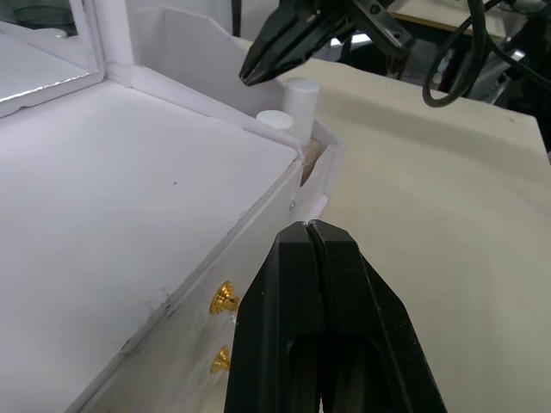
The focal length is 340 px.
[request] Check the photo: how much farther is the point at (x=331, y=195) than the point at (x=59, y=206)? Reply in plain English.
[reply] About 8.3 in further away.
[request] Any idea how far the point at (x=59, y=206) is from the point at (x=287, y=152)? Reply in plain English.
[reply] About 3.8 in, straight-line.
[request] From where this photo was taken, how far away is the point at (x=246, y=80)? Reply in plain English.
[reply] The point at (x=246, y=80) sits about 9.5 in away.
